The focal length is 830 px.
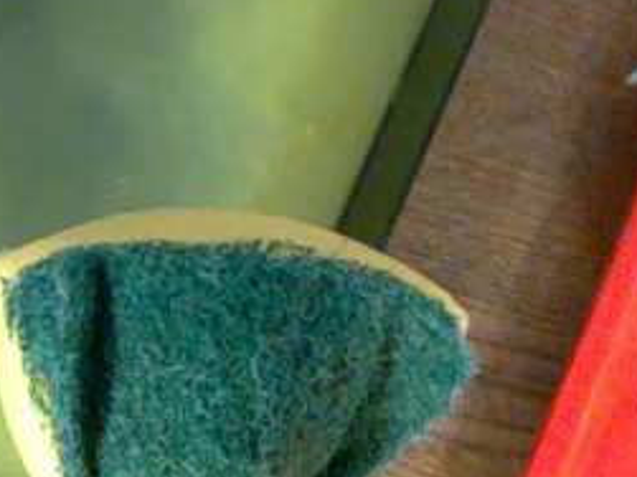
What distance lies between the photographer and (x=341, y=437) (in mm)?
85

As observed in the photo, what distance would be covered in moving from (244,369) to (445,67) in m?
0.124

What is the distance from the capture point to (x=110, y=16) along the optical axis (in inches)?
8.31

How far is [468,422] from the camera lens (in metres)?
0.210

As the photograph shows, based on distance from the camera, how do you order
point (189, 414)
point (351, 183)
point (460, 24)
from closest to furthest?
point (189, 414) → point (460, 24) → point (351, 183)

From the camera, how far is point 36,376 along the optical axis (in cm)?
7.6

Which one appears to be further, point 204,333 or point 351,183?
point 351,183

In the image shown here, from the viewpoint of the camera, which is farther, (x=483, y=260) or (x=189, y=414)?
(x=483, y=260)

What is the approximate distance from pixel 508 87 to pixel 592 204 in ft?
0.119

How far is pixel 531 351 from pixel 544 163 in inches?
1.87

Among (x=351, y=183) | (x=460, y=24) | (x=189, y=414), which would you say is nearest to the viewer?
(x=189, y=414)

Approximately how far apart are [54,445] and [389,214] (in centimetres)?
11.5

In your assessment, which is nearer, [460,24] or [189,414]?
[189,414]

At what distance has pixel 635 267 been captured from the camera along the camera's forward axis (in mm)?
218

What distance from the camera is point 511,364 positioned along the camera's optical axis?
0.214 m

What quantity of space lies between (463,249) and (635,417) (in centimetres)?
5.8

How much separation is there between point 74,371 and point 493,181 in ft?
0.525

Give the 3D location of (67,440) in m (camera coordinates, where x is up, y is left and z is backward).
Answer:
(-0.019, 0.024, -0.075)

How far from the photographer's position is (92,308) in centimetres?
7.8

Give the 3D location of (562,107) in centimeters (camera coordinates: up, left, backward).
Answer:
(3.2, -6.0, -22.4)

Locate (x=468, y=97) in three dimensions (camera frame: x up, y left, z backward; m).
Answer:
(0.035, -0.037, -0.221)

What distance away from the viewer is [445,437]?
0.209 meters

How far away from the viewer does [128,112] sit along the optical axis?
208mm
